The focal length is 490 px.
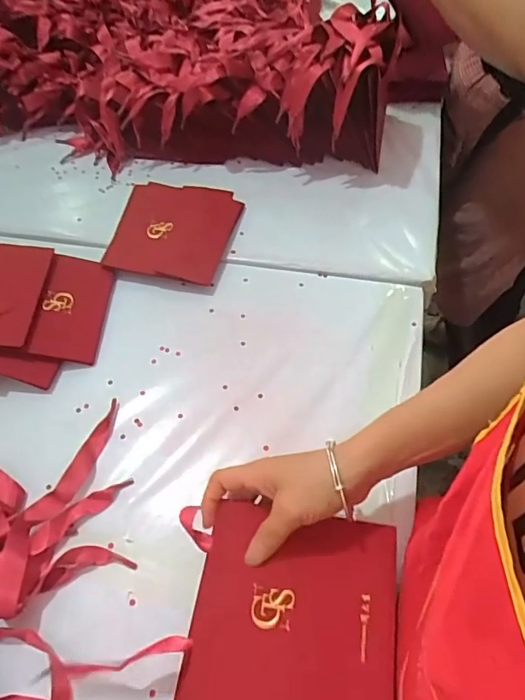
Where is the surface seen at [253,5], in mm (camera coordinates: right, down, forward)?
(-14, -522, 747)

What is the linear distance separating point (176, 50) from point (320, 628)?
28.92 inches

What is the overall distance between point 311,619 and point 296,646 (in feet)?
0.065

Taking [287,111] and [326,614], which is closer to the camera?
[326,614]

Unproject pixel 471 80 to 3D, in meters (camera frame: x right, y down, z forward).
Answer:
(0.320, -0.413, 0.754)

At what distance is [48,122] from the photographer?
76.0 centimetres

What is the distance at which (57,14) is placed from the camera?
31.80 inches

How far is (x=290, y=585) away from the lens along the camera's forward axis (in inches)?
14.23

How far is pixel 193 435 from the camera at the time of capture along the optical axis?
491 millimetres

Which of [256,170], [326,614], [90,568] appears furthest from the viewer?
[256,170]

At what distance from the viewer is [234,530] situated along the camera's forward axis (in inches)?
14.80

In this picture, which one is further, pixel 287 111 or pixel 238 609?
pixel 287 111

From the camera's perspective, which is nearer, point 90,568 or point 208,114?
point 90,568

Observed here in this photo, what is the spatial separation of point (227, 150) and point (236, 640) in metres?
0.609

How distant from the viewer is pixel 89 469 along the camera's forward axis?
478 millimetres

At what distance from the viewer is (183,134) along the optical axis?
678mm

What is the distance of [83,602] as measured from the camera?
0.414 m

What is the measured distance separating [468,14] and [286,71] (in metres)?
0.214

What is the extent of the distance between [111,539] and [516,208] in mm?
734

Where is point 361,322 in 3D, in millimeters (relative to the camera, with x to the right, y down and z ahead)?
(111, -31, 555)

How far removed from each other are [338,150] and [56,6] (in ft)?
1.840

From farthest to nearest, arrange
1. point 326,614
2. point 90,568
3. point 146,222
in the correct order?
point 146,222
point 90,568
point 326,614

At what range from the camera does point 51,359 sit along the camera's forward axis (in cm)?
52.6
